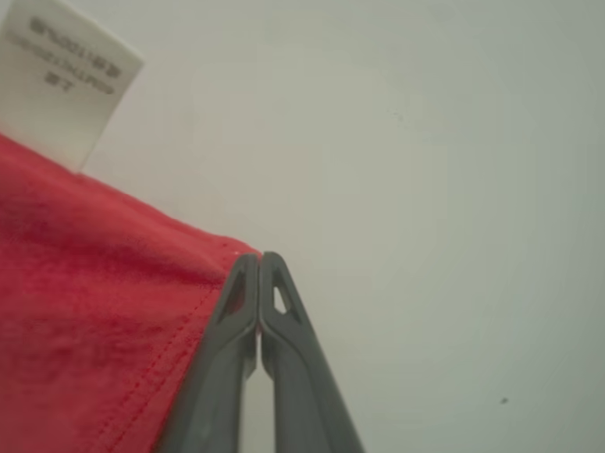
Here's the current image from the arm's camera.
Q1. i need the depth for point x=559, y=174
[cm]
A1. Roughly 25.8 centimeters.

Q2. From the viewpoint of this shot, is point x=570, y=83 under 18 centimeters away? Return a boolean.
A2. False

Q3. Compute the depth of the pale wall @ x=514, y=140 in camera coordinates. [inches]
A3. Roughly 9.8 inches.

